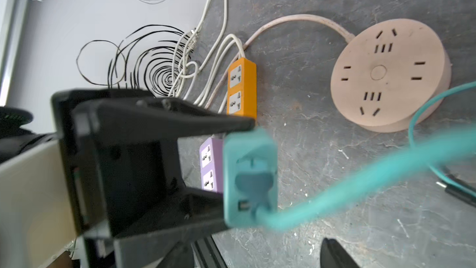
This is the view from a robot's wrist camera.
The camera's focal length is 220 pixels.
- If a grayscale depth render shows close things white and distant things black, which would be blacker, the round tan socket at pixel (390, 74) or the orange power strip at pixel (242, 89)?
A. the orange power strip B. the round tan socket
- A
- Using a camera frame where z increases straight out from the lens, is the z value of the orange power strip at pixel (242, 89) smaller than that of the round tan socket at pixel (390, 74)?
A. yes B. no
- B
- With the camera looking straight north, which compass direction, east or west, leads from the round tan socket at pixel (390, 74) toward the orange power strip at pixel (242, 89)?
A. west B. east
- A
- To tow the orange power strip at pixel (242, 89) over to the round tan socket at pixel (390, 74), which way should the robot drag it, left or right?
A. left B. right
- B
